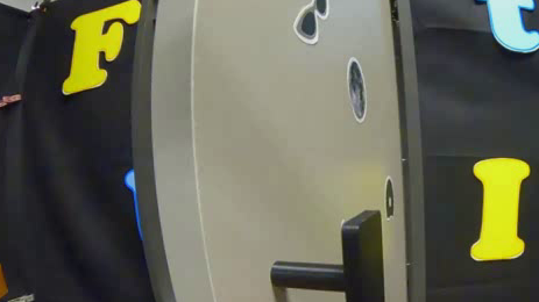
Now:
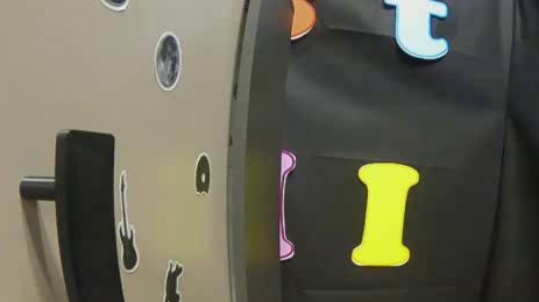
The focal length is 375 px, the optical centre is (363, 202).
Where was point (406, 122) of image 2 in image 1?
[511, 116]
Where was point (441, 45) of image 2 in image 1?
[535, 38]
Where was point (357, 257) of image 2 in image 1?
[477, 252]
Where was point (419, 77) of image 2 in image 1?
[516, 70]
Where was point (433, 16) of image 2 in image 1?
[522, 9]
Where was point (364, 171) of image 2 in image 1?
[479, 167]
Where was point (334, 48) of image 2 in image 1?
[434, 46]
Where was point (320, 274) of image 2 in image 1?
[444, 272]
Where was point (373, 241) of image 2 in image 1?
[490, 235]
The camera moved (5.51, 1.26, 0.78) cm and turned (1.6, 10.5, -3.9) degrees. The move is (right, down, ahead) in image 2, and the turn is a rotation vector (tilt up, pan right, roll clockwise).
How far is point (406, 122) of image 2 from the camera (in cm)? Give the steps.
In image 1: (511, 116)
Lens distortion: too large to triangulate
Depth ≈ 41.9 cm
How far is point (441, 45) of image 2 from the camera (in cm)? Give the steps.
In image 1: (535, 38)
Lens distortion: too large to triangulate
Depth ≈ 41.6 cm
